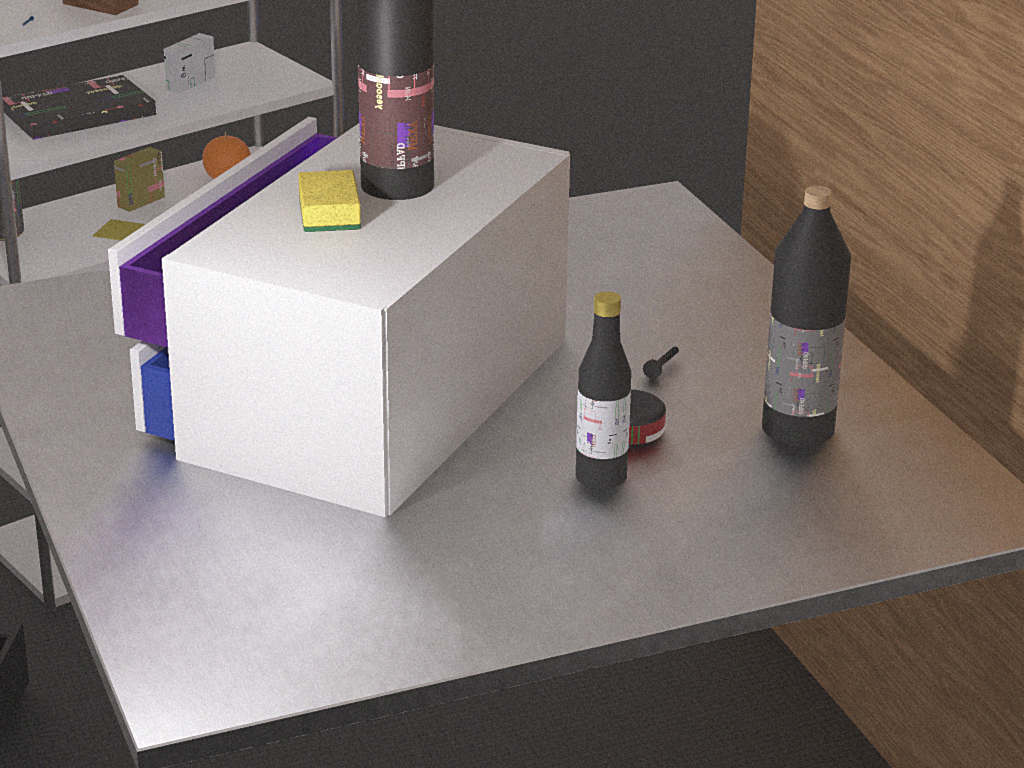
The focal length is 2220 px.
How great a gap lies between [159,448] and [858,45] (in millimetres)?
1097

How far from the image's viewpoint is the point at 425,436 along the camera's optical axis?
254.2cm

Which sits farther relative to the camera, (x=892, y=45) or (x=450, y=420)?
(x=892, y=45)

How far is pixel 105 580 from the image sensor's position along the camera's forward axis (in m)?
2.381

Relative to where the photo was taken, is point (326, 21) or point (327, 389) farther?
point (326, 21)

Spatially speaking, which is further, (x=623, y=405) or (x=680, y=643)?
(x=623, y=405)

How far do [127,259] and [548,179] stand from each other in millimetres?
520

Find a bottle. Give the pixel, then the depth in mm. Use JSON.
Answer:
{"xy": [603, 400], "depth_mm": 2501}

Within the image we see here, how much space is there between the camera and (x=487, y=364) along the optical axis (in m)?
2.660

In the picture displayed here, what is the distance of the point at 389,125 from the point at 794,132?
0.841 m

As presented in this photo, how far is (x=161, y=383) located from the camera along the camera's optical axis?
2587 mm

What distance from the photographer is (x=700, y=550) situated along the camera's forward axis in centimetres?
244.6

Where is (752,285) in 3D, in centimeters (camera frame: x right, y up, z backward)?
(32.7, 13.4, -302.3)

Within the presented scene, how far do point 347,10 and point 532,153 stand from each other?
348.8 cm

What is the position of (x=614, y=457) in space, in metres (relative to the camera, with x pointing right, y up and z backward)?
(0.117, -0.084, -2.540)

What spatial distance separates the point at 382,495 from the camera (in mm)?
2486

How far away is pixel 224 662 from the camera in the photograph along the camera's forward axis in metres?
2.254

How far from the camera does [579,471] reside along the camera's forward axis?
256.3 centimetres
